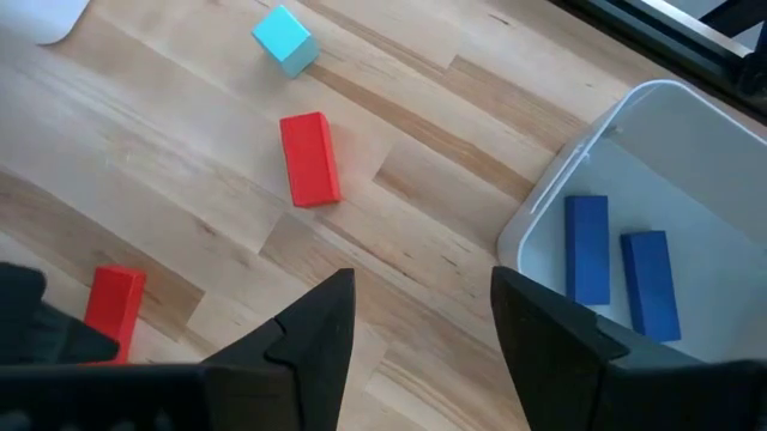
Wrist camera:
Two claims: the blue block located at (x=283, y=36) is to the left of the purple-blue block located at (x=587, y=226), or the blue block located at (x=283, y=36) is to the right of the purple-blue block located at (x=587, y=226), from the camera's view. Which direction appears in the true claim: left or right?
left

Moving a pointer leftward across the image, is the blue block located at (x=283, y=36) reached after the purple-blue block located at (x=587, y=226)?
yes

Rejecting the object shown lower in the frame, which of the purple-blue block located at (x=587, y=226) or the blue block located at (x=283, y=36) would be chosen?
the blue block

